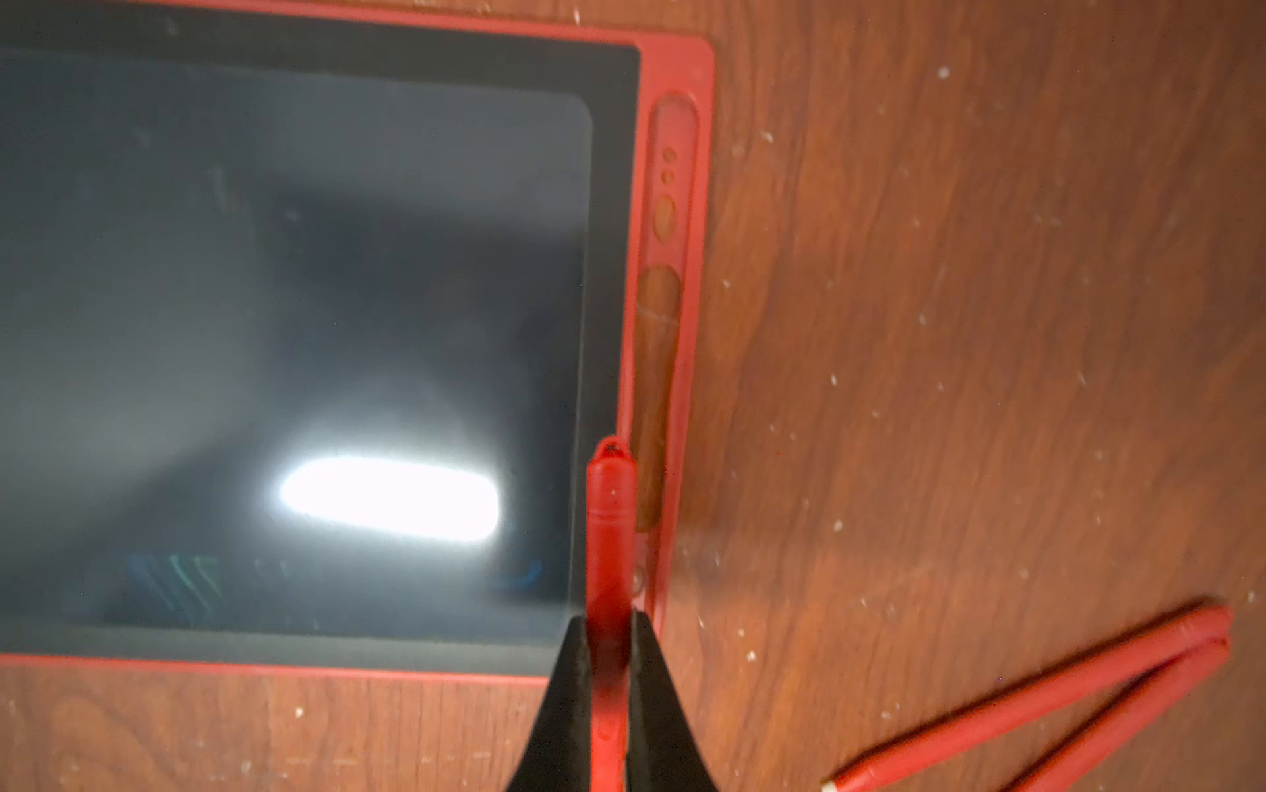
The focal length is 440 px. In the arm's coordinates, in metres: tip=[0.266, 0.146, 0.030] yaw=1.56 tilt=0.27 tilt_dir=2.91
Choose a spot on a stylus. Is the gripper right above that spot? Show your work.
Stylus: pixel (610, 536)
Going straight down, the gripper lands at: (613, 587)
Error right in the image ~ -0.002 m
Error up in the image ~ 0.029 m
Image right, in the arm's axes = (cos(yaw), sin(yaw)) = (cos(1.56), sin(1.56)) = (0.011, 1.000)
Image up, in the arm's axes = (-sin(yaw), cos(yaw)) = (-1.000, 0.011)
Move = error right * image right + error up * image up = -0.002 * (0.011, 1.000) + 0.029 * (-1.000, 0.011) = (-0.029, -0.002) m
Goal = tip + move = (0.266, 0.146) + (-0.029, -0.002) = (0.237, 0.144) m
Distance to move = sqrt((-0.029)**2 + (-0.002)**2) = 0.029 m
Lined up (within 0.02 m)? 0.029 >= 0.02, so no
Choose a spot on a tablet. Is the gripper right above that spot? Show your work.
Tablet: pixel (684, 61)
Going straight down, the gripper lands at: (613, 587)
Error right in the image ~ 0.013 m
Error up in the image ~ 0.111 m
Image right, in the arm's axes = (cos(yaw), sin(yaw)) = (cos(1.56), sin(1.56)) = (0.011, 1.000)
Image up, in the arm's axes = (-sin(yaw), cos(yaw)) = (-1.000, 0.011)
Move = error right * image right + error up * image up = 0.013 * (0.011, 1.000) + 0.111 * (-1.000, 0.011) = (-0.111, 0.014) m
Goal = tip + move = (0.266, 0.146) + (-0.111, 0.014) = (0.155, 0.160) m
Distance to move = sqrt((-0.111)**2 + 0.014**2) = 0.112 m
Lined up (within 0.02 m)? 0.112 >= 0.02, so no
